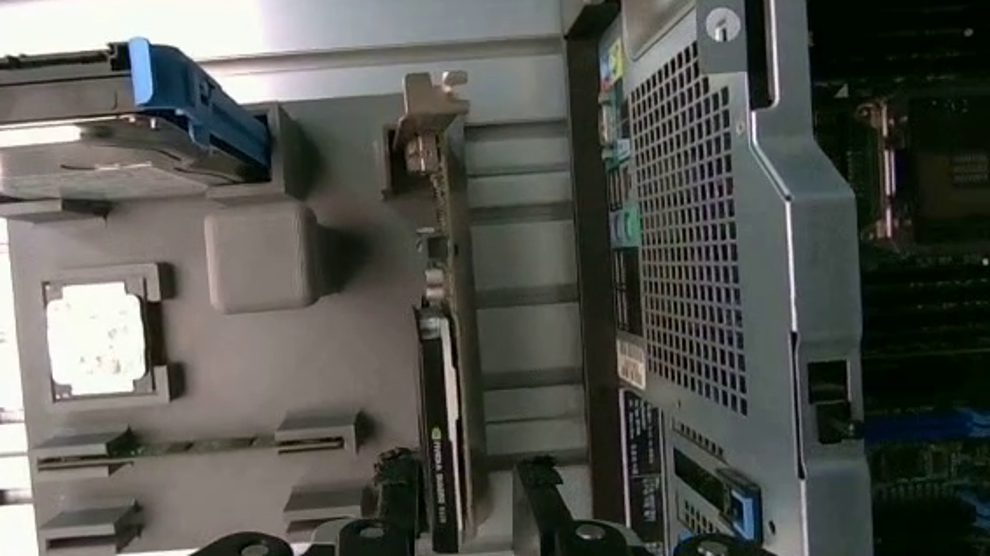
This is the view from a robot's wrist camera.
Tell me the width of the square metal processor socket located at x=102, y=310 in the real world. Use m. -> I'd say 0.047 m.
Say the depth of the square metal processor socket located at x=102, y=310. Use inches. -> About 12.2 in.
